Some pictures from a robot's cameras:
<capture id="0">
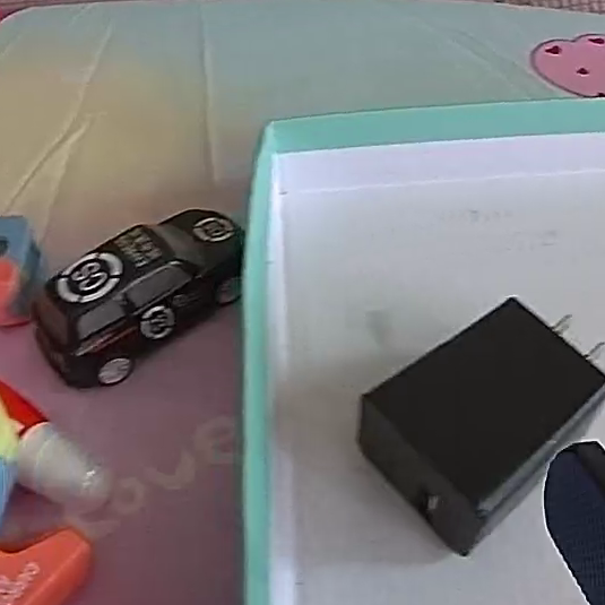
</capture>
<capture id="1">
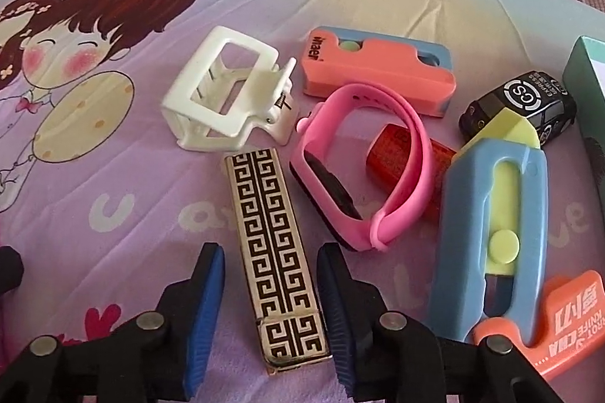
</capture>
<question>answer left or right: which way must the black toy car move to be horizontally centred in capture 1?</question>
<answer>left</answer>
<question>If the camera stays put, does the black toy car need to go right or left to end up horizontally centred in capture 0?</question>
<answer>right</answer>
